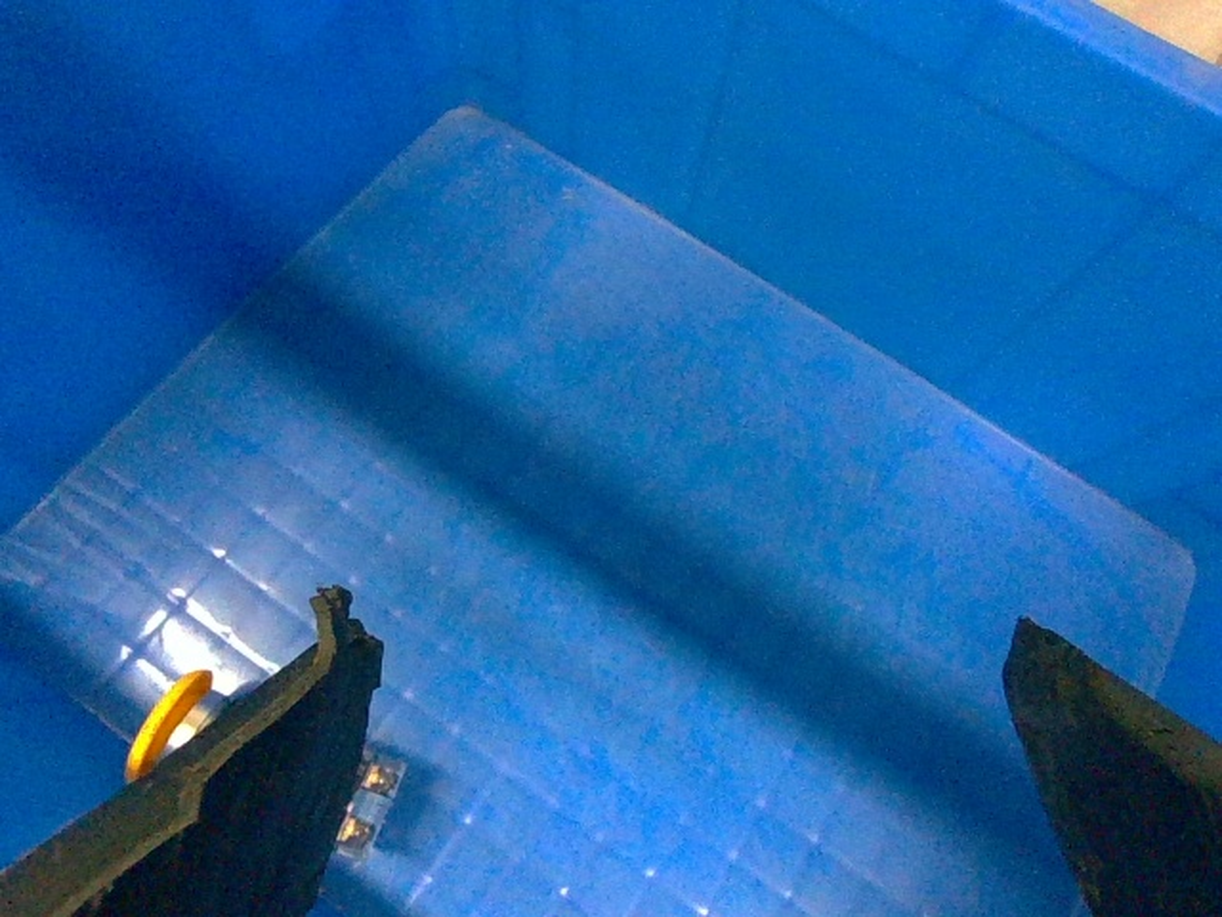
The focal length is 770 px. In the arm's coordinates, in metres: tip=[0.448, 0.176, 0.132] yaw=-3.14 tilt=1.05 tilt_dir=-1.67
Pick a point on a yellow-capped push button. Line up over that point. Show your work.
Yellow-capped push button: pixel (174, 717)
Spot straight below the gripper: (555, 809)
Gap right in the picture ≈ -0.119 m
Gap up in the picture ≈ 0.017 m
Picture right, in the arm's axes = (cos(yaw), sin(yaw)) = (cos(-3.14), sin(-3.14)) = (-1.000, -0.002)
Picture up, in the arm's axes = (-sin(yaw), cos(yaw)) = (0.002, -1.000)
Move = gap right · picture right + gap up · picture up = -0.119 · (-1.000, -0.002) + 0.017 · (0.002, -1.000) = (0.119, -0.017) m
Goal = tip + move = (0.448, 0.176) + (0.119, -0.017) = (0.567, 0.159) m
Distance to move = √(0.119² + (-0.017)²) = 0.120 m
Lined up to begin with (within 0.02 m)? 0.120 ≥ 0.02, so no
